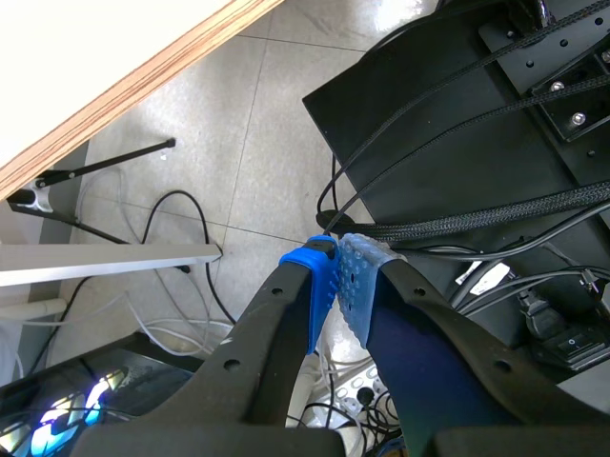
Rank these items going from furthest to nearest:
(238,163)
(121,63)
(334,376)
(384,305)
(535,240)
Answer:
1. (238,163)
2. (334,376)
3. (535,240)
4. (121,63)
5. (384,305)

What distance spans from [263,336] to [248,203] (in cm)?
83.2

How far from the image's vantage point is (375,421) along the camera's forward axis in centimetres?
77.3

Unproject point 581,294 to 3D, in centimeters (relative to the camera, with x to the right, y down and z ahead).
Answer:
(21.8, 4.7, 29.5)

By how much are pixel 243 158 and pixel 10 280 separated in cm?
59.5

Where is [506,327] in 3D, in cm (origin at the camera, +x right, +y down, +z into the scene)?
(17.0, 7.8, 31.8)

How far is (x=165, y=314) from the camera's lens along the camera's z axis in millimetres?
922

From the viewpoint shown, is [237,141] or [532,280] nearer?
[532,280]

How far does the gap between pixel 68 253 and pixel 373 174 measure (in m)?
0.36

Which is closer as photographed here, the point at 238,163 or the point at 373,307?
the point at 373,307

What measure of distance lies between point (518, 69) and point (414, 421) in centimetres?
33.3

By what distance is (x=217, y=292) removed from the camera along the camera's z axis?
90.2 cm

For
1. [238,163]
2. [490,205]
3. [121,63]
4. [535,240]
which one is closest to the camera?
[121,63]

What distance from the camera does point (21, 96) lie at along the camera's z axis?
13.7cm

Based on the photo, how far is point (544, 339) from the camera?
29.4cm

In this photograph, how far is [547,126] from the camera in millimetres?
310

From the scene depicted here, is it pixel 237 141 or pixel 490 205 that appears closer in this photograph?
pixel 490 205

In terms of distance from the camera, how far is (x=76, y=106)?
0.13 meters

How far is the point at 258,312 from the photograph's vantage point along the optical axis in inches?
3.17

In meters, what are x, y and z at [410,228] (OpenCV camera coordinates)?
(0.089, -0.007, 0.325)

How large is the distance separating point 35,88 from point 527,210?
0.31 meters

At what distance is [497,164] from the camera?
12.65 inches

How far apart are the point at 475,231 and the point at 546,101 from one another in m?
0.12
